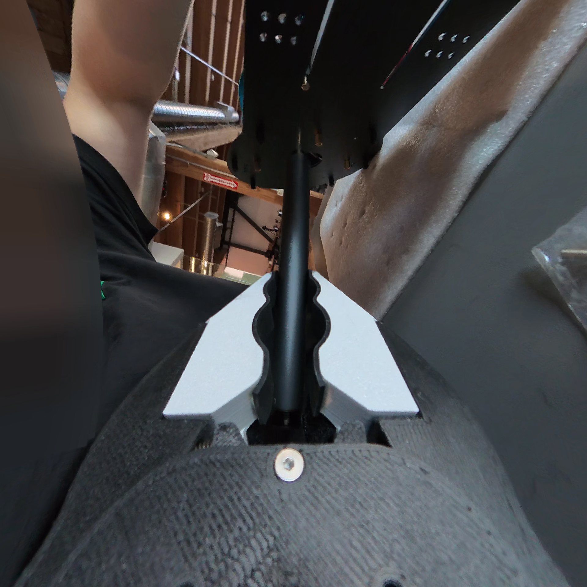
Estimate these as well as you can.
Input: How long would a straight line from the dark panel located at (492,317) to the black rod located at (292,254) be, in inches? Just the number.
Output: 3.6
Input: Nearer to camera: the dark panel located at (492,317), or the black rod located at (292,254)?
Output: dark panel
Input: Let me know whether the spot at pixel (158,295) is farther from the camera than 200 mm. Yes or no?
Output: yes
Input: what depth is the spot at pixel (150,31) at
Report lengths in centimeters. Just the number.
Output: 23.9
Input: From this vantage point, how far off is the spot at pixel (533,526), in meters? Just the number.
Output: 0.071
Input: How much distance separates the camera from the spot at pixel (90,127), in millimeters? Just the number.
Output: 299
